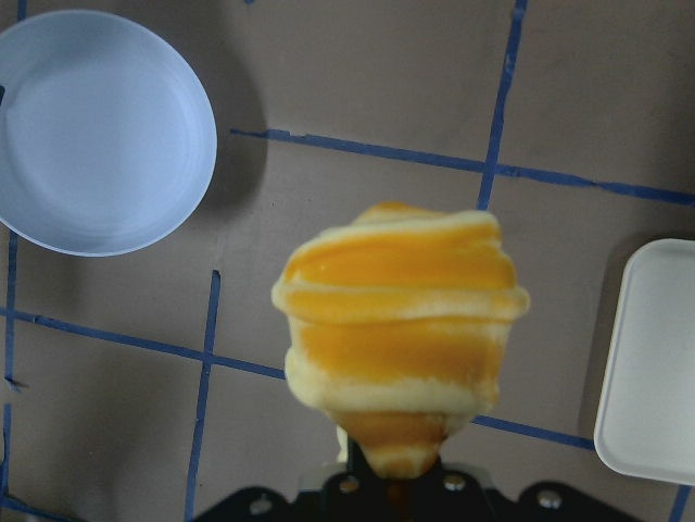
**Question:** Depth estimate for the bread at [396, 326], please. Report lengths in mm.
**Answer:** Maybe 121 mm.

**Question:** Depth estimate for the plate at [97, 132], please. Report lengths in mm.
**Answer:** Maybe 512 mm.

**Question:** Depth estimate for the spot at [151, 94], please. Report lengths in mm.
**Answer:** Maybe 500 mm.

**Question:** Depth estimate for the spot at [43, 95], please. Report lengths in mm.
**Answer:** Maybe 502 mm.

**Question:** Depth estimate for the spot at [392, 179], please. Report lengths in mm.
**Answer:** Maybe 475 mm.

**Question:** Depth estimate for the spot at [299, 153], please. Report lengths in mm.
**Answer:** Maybe 486 mm.

